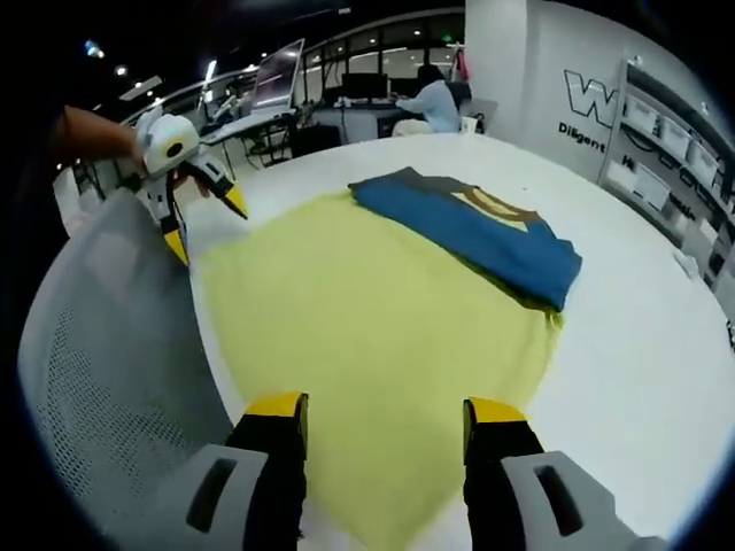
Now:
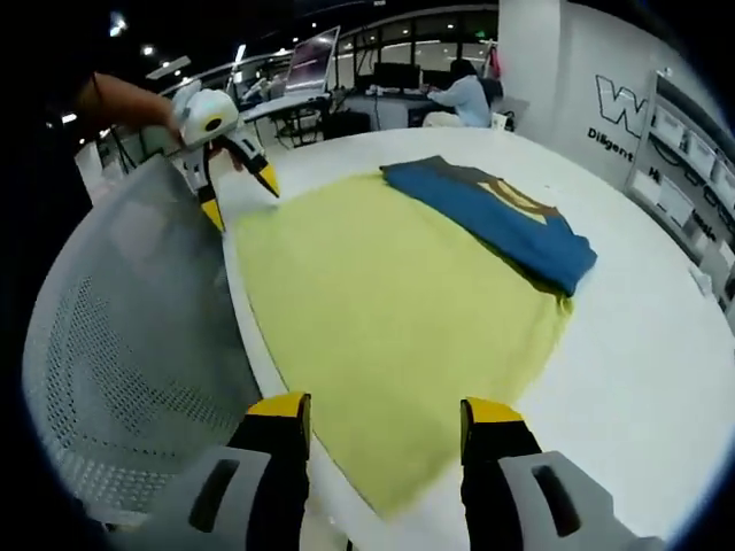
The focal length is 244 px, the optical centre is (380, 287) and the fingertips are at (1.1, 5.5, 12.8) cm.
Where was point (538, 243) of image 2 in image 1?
[520, 254]
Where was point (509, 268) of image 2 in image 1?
[491, 285]
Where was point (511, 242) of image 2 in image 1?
[492, 256]
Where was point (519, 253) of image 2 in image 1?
[501, 267]
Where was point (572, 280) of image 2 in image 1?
[560, 293]
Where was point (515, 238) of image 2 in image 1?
[495, 251]
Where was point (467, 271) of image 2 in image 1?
[448, 294]
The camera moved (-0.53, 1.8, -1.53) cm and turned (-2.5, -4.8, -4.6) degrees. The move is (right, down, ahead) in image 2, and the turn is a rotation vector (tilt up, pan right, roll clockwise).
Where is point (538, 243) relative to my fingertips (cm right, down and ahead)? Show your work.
Match in image 1: (520, 254)
Lens distortion: too large to triangulate
Estimated depth ≈ 25.5 cm
Right of the camera ≈ 19.6 cm
Down from the camera ≈ -5.4 cm
Offset = (right, down, depth) − fingertips = (19.6, -5.4, 25.5) − (1.1, 5.5, 12.8) = (18.5, -10.9, 12.7) cm
Between the fingers? no
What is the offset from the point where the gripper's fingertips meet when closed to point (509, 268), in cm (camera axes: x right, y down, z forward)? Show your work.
Match in image 1: (491, 285)
Lens distortion: too large to triangulate
Estimated depth ≈ 23.1 cm
Right of the camera ≈ 13.5 cm
Down from the camera ≈ -2.0 cm
Offset = (right, down, depth) − fingertips = (13.5, -2.0, 23.1) − (1.1, 5.5, 12.8) = (12.4, -7.5, 10.3) cm
Between the fingers? no
